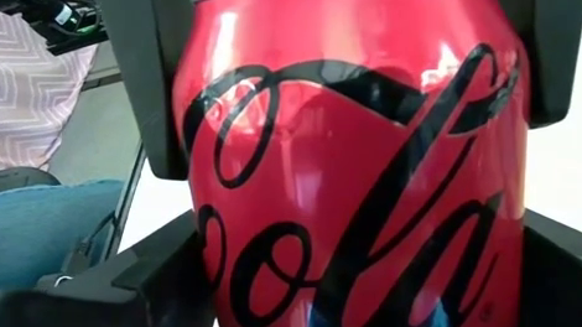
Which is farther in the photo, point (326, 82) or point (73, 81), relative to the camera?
point (73, 81)

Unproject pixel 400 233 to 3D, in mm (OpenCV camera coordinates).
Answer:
(18, 11, 65)

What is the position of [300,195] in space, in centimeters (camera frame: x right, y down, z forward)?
(0.2, 0.5, 6.6)

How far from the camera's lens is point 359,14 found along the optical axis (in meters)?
0.062

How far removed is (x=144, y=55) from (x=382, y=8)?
47mm

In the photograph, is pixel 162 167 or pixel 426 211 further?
pixel 162 167

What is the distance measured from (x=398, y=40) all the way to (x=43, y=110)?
2456mm

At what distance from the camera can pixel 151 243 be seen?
0.261ft

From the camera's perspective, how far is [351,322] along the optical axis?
6.8 cm

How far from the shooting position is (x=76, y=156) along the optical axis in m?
2.036

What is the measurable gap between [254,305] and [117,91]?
7.695ft

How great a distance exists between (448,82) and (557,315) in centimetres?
4.9

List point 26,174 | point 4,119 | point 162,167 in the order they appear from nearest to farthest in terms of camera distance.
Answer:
point 162,167, point 26,174, point 4,119

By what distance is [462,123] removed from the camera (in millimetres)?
63

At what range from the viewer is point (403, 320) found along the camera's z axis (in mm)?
68

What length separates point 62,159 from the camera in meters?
2.077

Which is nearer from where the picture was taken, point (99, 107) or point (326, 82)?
point (326, 82)

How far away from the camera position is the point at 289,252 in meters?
0.068

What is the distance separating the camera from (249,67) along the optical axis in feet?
0.217

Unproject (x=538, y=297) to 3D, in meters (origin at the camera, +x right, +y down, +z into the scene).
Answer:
(0.050, 0.027, 0.078)

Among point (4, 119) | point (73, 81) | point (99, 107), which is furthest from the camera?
point (73, 81)

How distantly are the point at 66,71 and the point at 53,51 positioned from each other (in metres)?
1.874

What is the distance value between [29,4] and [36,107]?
1717 millimetres
